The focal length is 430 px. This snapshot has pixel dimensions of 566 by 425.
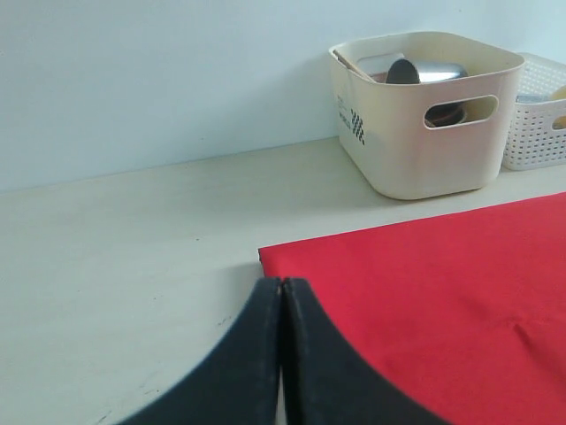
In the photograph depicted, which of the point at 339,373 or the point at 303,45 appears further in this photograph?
the point at 303,45

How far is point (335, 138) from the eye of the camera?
701 mm

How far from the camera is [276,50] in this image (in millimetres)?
624

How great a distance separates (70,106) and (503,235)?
0.567m

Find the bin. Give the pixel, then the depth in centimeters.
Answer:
(424, 110), 45.2 centimeters

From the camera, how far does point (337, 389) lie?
0.222ft

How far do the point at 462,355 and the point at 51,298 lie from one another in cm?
37.5

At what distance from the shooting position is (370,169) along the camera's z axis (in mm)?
535

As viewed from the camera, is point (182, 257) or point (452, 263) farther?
point (182, 257)

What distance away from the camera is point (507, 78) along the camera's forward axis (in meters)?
0.451

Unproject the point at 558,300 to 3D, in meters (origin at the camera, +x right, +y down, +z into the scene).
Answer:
(0.221, 0.086, 0.351)

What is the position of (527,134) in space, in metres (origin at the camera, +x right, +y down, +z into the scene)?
(0.293, -0.070, 0.523)

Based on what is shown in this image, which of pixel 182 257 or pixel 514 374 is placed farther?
pixel 182 257

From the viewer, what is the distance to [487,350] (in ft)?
1.043

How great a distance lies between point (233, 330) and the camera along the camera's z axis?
87 mm

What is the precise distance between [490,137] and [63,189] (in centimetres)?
57.8

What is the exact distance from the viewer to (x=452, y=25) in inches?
25.77

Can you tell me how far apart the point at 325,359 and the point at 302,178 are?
0.521 metres
